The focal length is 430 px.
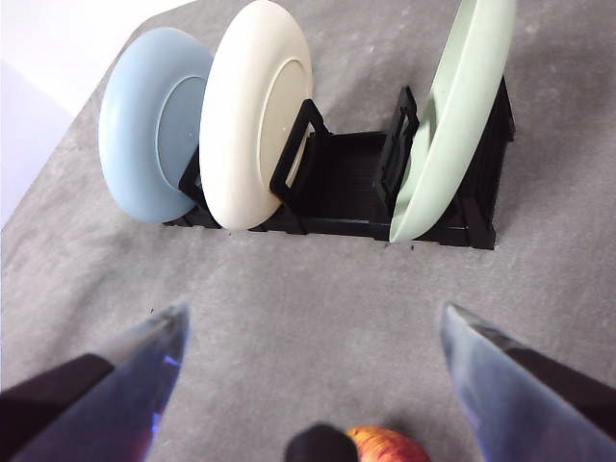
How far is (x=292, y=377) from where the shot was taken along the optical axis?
366 millimetres

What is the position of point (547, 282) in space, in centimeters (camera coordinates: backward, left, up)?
(-30.7, -16.3, -3.7)

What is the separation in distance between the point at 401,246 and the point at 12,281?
24.55 inches

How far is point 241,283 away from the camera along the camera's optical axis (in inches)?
17.55

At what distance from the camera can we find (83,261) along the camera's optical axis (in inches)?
23.85

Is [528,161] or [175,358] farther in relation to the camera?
[528,161]

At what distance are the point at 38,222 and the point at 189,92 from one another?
46.9 cm

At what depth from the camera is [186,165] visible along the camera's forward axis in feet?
1.49

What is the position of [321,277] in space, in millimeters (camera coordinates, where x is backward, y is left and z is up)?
(-402, -6, -45)

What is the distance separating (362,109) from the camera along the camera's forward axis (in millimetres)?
492

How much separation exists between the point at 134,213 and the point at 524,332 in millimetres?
361

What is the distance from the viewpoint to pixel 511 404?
0.296ft

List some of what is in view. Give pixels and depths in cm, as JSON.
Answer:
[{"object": "blue plate", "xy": [144, 125], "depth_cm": 39.4}, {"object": "rack", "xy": [346, 183], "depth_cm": 44.0}, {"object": "apple", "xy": [389, 445], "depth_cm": 24.9}]

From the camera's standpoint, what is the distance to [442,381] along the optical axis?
30.8 cm

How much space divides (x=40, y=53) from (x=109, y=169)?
28.04 inches

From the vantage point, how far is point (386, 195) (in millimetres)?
360

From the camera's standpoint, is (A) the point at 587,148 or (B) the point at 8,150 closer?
(A) the point at 587,148
